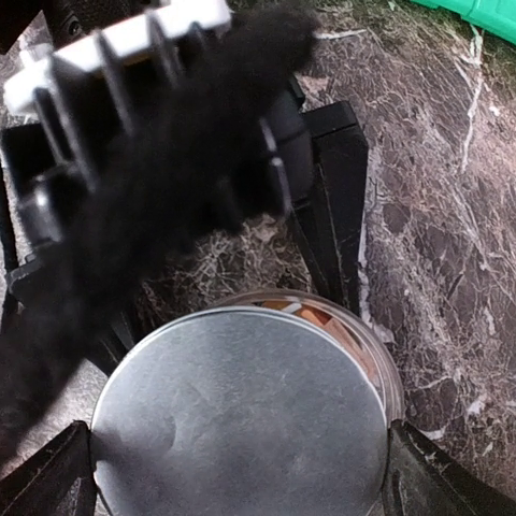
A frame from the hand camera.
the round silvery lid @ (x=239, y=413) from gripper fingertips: 1.4 centimetres
